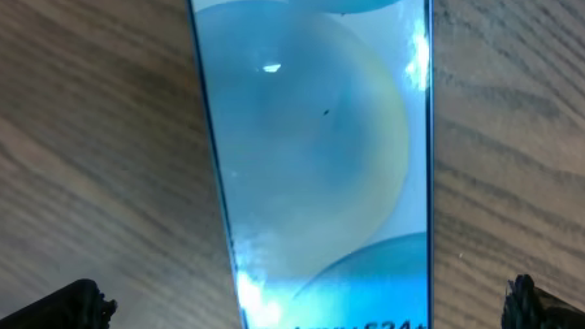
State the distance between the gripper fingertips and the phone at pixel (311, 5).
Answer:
8.7 cm
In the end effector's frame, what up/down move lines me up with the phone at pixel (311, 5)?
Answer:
up by 5.6 cm
